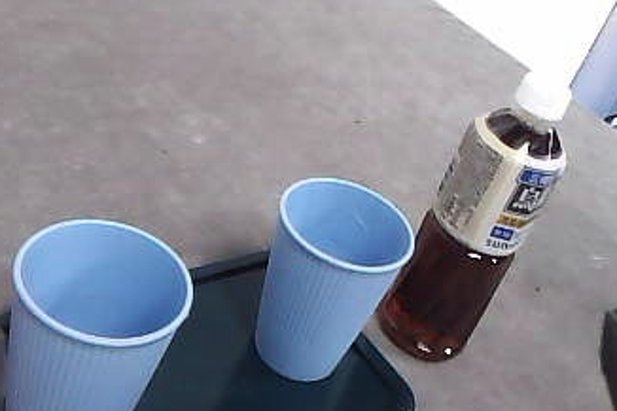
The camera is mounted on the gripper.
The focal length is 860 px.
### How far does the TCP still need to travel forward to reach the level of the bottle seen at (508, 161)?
Around 377 mm.

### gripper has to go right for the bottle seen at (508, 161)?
Yes.

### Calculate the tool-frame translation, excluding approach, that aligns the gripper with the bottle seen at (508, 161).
122 mm right, 127 mm down.

